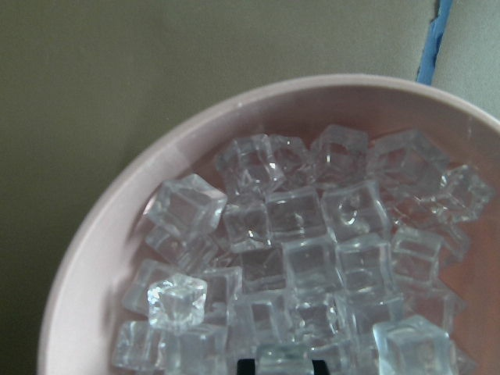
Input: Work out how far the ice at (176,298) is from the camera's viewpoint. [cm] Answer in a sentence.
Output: The distance from the camera to the ice at (176,298) is 15.2 centimetres.
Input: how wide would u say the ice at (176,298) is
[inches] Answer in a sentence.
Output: The ice at (176,298) measures 0.9 inches across.
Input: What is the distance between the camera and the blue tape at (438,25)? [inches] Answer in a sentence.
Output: The blue tape at (438,25) lies at roughly 8.6 inches from the camera.
